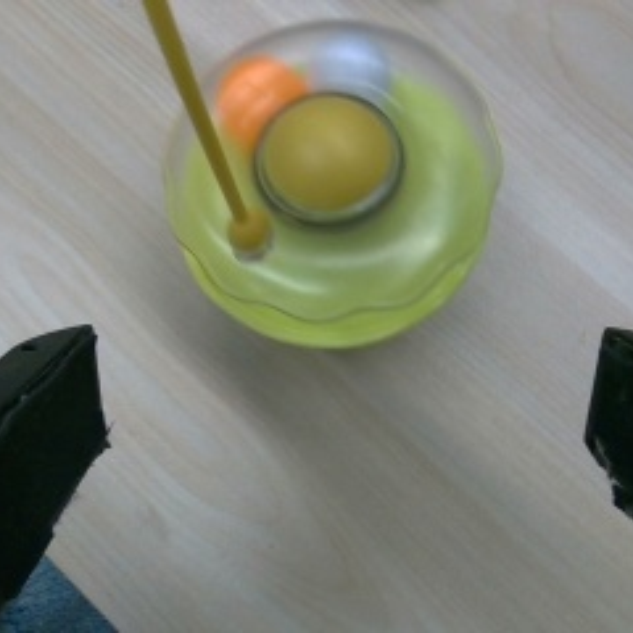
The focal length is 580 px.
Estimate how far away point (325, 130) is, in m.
0.138
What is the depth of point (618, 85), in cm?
19.7
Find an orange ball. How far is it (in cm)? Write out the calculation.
Pixel: (262, 85)
Edges: (225, 128), (284, 67)
Size in the image = sqrt((284 - 225)**2 + (128 - 67)**2) = 85 px
Real size ~ 2.2 cm
Distance from the camera = focal length * real size / size in the image = 580 * 2.2 / 85 = 15.0 cm
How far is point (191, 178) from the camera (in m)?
0.140
